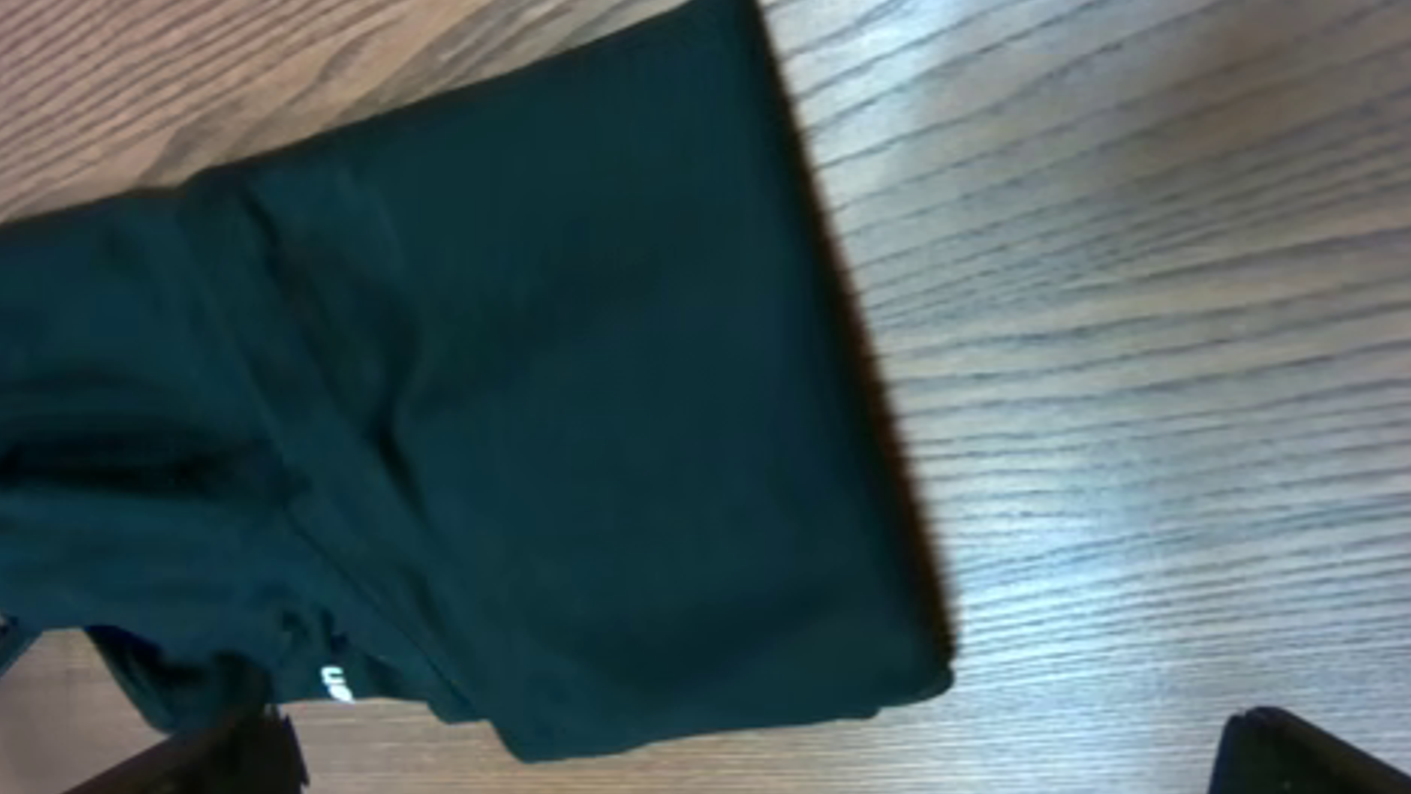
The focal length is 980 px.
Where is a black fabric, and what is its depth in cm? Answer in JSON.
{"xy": [386, 407], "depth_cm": 31.1}
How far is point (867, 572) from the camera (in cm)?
28.2
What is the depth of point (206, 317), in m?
0.32
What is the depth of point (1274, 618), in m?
0.26
